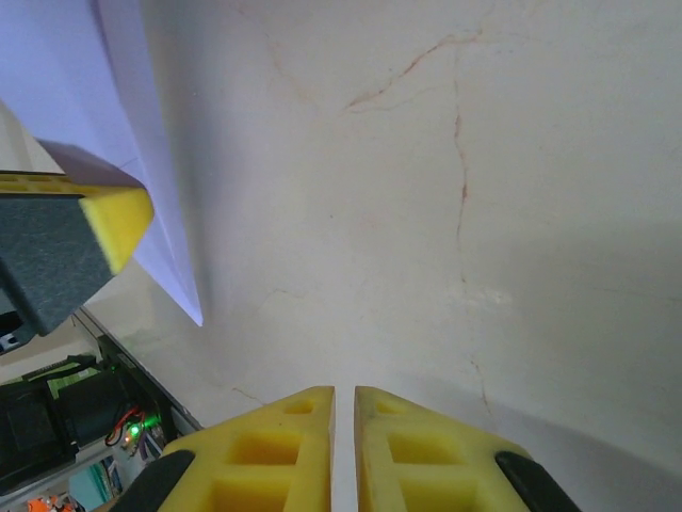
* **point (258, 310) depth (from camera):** 0.201 m.
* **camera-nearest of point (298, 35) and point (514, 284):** Point (514, 284).
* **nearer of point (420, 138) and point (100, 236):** Point (420, 138).
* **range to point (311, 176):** 0.144 m.
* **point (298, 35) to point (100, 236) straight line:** 0.107 m.
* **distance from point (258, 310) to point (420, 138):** 0.124 m.
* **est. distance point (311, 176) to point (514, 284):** 0.076 m.
